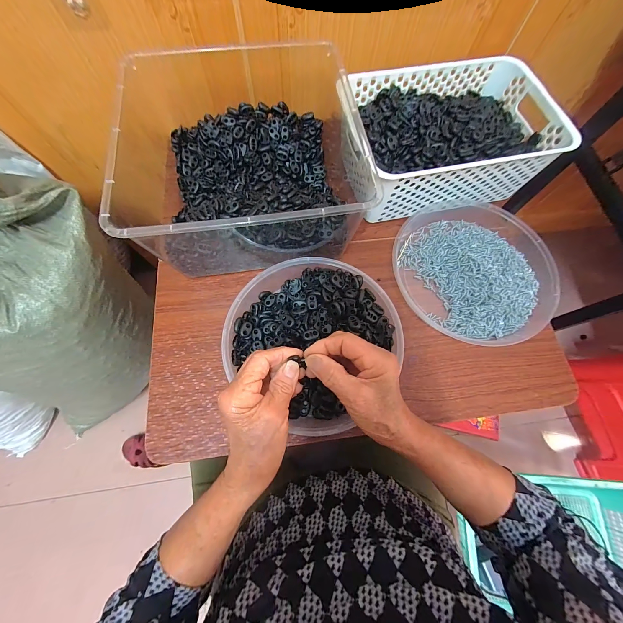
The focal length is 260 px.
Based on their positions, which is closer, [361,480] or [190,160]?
[361,480]

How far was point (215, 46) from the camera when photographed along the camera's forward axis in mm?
401

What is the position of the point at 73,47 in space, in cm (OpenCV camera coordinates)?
(-35.2, -39.0, 38.8)

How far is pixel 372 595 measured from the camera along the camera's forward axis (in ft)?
0.67

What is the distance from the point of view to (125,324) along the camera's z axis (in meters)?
0.58

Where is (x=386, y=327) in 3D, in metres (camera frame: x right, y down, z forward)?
(0.099, 0.021, 0.348)

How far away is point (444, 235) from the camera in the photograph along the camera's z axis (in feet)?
1.41

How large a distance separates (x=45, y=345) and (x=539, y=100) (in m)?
0.90

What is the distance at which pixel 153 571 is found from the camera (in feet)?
0.75

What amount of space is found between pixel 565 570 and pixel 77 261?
2.336 feet

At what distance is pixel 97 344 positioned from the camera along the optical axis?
528 millimetres

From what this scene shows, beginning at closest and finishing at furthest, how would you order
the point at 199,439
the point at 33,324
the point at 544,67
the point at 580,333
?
the point at 199,439, the point at 33,324, the point at 544,67, the point at 580,333

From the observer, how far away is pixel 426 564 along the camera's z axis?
0.22 metres

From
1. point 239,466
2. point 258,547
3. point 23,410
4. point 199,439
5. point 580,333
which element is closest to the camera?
point 239,466

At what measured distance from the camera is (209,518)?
220 millimetres

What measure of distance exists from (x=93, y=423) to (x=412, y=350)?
0.93 m

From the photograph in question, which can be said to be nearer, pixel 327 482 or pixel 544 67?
pixel 327 482

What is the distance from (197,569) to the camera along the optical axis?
0.749 ft

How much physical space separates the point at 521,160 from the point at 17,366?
869 mm

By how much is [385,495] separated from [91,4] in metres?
0.75

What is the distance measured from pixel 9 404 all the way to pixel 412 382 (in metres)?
0.92

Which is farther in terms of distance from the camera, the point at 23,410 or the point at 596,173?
the point at 23,410

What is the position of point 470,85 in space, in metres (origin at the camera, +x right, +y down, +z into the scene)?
(0.269, -0.381, 0.443)
